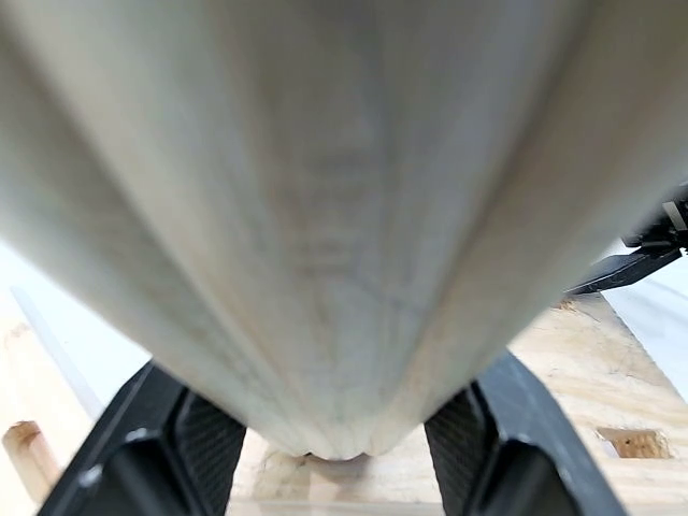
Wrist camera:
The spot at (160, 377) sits 6 centimetres from the camera.
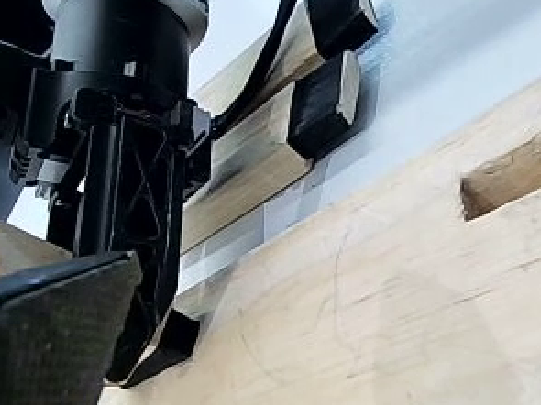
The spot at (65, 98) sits 20 centimetres from the camera.
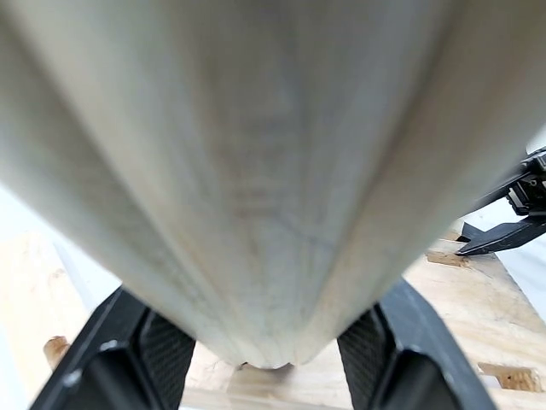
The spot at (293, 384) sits 10 centimetres from the camera.
